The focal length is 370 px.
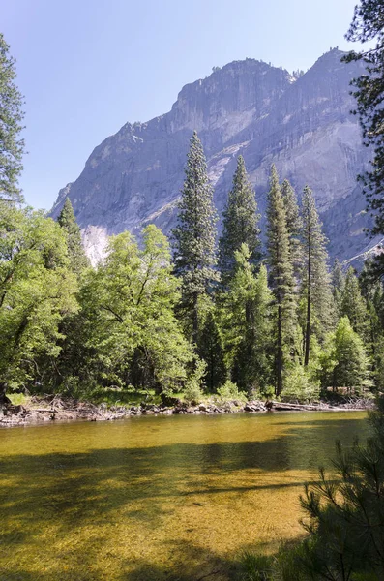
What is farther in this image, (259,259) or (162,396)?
(259,259)

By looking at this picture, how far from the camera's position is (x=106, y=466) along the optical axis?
335 inches

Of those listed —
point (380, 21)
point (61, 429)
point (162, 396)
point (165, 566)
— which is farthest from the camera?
point (162, 396)

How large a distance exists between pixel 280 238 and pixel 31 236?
21.5 meters

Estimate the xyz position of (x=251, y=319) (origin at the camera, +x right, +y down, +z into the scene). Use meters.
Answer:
(5.58, 2.65, 34.03)

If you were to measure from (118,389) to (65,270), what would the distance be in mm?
9823

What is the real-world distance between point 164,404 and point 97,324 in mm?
7546

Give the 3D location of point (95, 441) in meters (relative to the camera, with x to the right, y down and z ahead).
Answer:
(-3.22, 5.01, 12.18)

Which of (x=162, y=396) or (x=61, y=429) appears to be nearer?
(x=61, y=429)

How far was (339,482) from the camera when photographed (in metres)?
2.44

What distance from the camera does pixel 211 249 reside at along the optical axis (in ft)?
115

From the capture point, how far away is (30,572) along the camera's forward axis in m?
3.91

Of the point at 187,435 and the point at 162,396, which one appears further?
the point at 162,396

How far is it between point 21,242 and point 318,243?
28918 millimetres

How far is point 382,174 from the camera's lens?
1153 centimetres

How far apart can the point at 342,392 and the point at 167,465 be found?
31.0 meters

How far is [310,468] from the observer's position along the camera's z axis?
26.3 ft

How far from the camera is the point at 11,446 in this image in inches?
436

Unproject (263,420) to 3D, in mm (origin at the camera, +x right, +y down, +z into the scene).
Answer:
(3554, 6459, 18172)

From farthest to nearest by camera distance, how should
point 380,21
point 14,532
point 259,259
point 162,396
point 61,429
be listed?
point 259,259 > point 162,396 > point 61,429 > point 380,21 > point 14,532

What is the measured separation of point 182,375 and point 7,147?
1727 cm

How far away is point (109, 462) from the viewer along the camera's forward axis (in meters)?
8.91

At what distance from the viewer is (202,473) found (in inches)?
309
